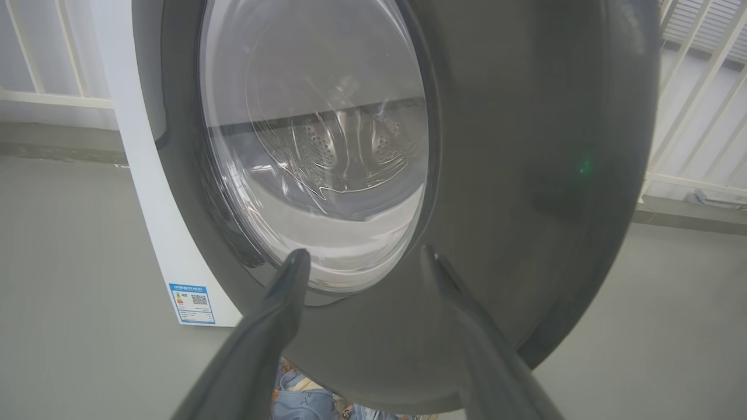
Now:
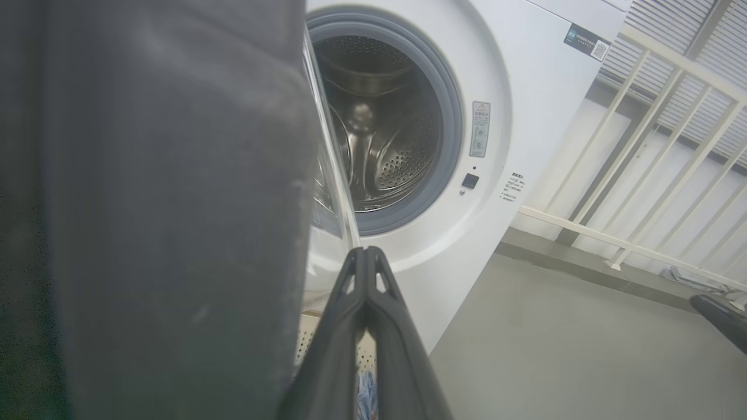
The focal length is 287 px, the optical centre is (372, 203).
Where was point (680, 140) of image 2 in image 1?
[690, 53]
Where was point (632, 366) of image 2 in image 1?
[670, 297]
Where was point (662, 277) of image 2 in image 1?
[687, 202]
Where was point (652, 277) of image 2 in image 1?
[677, 204]
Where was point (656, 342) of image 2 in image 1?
[691, 269]
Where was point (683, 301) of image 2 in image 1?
[712, 224]
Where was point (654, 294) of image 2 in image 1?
[681, 220]
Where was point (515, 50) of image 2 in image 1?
out of view
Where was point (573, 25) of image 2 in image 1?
out of view
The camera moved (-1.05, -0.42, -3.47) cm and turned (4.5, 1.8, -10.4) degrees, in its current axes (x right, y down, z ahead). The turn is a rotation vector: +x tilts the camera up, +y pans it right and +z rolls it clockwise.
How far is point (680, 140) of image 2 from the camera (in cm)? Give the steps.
Match in image 1: (690, 53)
Lens distortion: too large to triangulate
Depth ≈ 109.2 cm
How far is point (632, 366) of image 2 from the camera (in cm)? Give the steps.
Match in image 1: (670, 297)
Lens distortion: too large to triangulate
Depth ≈ 84.9 cm
